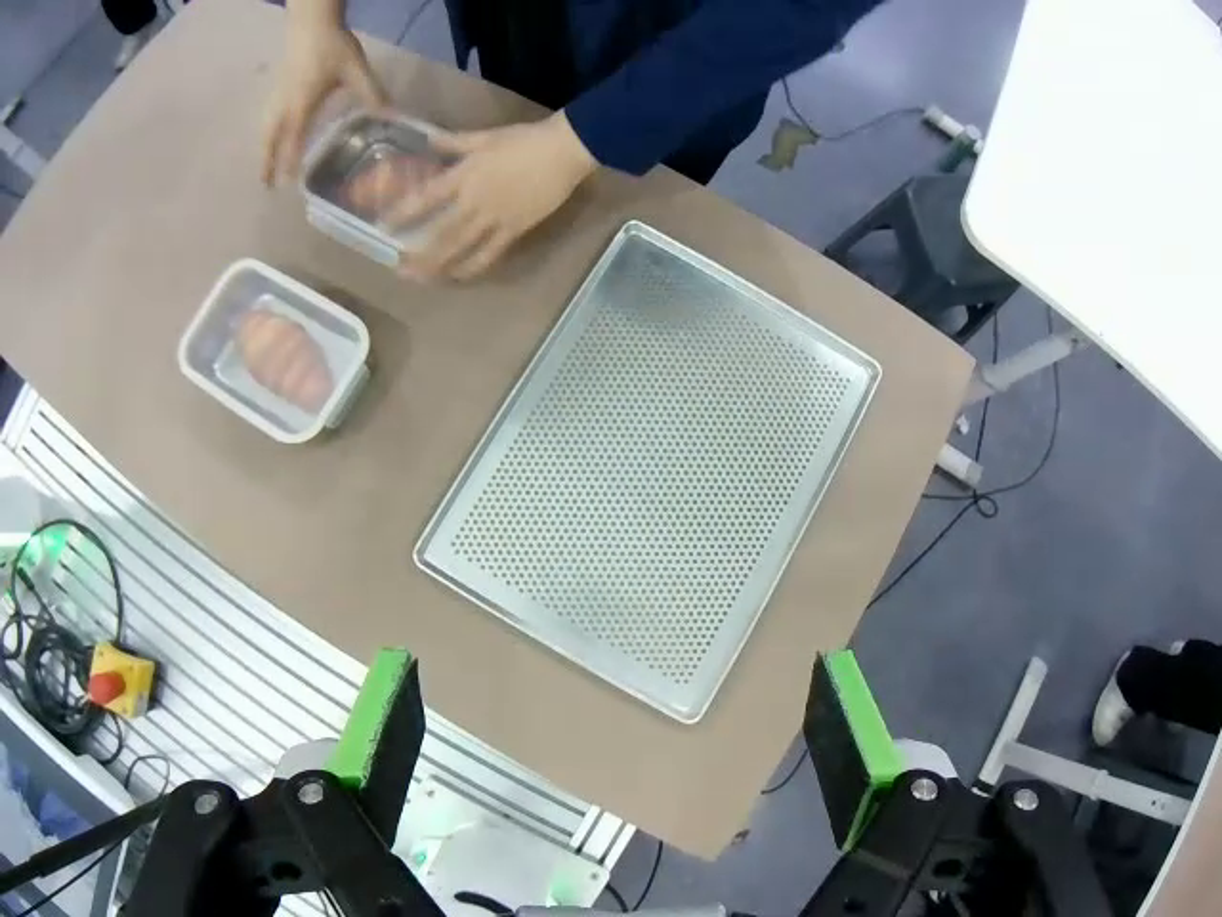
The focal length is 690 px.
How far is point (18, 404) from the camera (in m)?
0.76
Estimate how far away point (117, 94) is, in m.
0.70
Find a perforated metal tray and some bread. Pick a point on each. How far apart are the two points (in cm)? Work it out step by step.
Perforated metal tray: pixel (625, 514), depth ~ 64.4 cm
Bread: pixel (287, 362), depth ~ 60.9 cm
Offset across the image ~ 35.5 cm
Depth offset = 64.4 - 60.9 = 3.5 cm
Distance = sqrt(offset across the image**2 + depth offset**2) = sqrt(35.5**2 + 3.5**2) = 35.7 cm
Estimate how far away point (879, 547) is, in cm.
65.4
